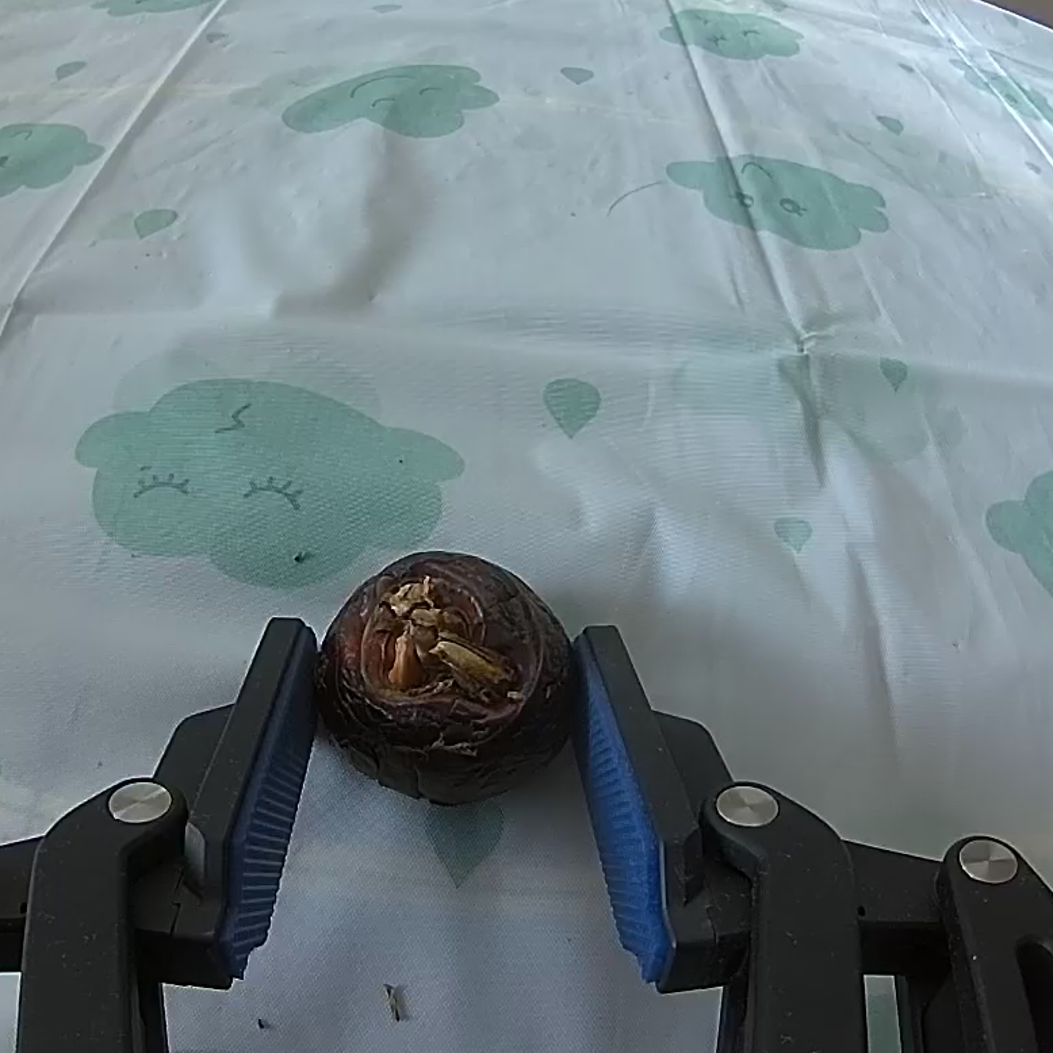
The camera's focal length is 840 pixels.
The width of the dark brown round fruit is 3.5 cm.
